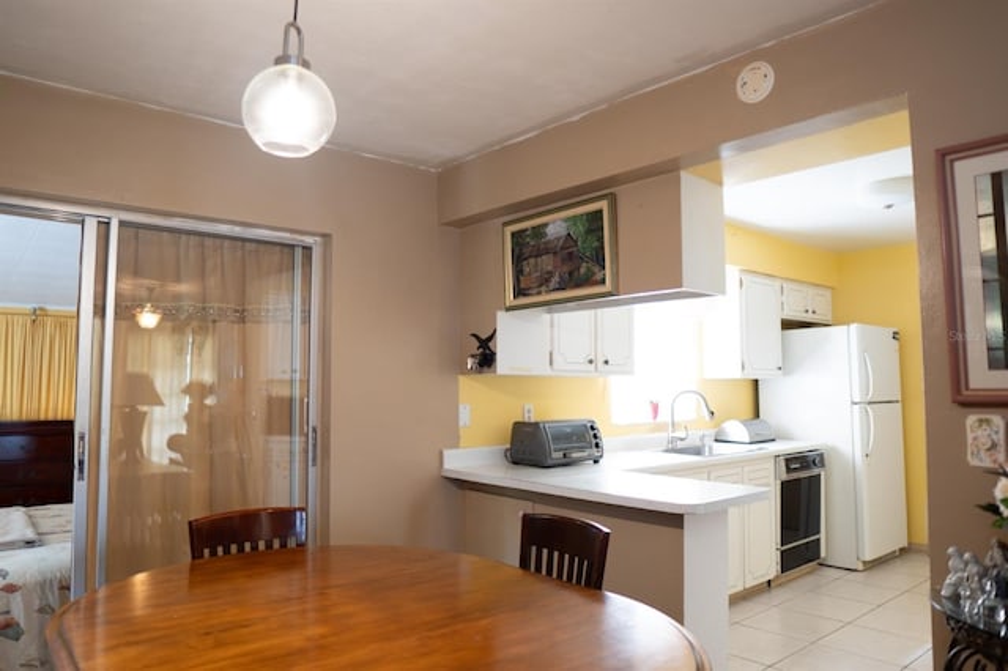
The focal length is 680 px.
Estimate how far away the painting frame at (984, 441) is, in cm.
172.5
